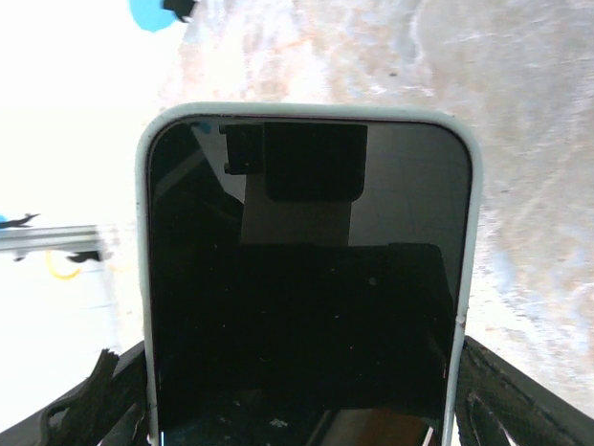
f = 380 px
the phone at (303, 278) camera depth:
8.4 centimetres.
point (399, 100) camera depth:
20.8 centimetres.
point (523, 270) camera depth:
16.5 centimetres.
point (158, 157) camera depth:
7.6 centimetres.
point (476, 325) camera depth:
18.3 centimetres.
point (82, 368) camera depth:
69.6 centimetres.
